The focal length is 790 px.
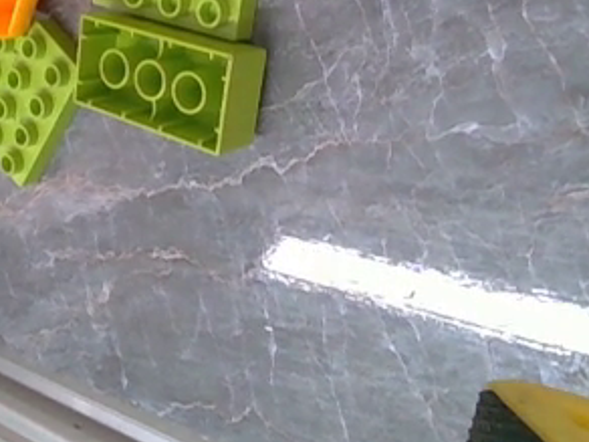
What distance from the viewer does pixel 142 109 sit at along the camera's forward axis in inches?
10.12

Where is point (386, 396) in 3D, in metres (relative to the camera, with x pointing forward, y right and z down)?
(0.256, 0.027, 0.052)

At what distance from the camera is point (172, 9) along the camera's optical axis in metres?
0.25

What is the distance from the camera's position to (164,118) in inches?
9.93

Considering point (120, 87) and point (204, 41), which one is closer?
point (204, 41)

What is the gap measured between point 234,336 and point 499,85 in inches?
4.93

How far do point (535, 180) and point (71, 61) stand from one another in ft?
0.54

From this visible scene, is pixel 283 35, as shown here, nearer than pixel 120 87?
Yes

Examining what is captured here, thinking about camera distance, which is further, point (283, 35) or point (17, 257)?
point (17, 257)

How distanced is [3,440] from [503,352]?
0.25 metres

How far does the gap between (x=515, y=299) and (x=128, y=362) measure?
15.6 cm

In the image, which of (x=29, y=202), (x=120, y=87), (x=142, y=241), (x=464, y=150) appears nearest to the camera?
(x=464, y=150)

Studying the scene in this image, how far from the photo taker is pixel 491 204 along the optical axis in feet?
0.73

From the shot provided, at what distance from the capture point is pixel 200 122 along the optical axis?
0.25 m

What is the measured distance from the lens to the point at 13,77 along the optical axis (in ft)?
0.97

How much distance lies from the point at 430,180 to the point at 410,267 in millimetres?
27

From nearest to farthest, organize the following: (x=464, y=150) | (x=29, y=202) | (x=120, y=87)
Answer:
(x=464, y=150) < (x=120, y=87) < (x=29, y=202)

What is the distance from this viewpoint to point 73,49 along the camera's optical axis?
0.28m

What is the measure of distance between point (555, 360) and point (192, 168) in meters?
0.12

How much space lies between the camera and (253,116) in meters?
0.25

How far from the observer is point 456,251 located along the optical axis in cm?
23.1

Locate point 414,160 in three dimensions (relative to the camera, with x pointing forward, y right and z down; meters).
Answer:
(0.231, 0.033, -0.018)

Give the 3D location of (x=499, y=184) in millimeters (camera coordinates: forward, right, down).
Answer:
(221, 53, -10)
